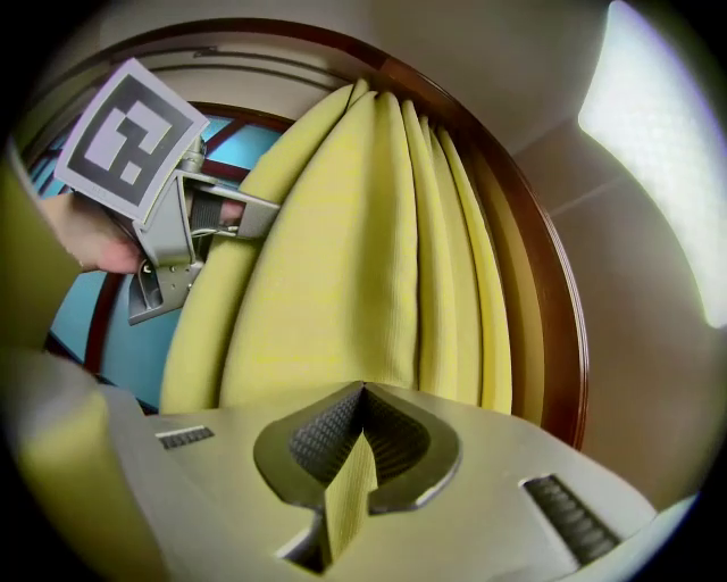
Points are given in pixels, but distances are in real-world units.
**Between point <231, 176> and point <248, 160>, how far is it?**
About 6.2 centimeters

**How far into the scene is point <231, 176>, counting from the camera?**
About 29.5 centimeters

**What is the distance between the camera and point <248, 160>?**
About 31.1 centimeters

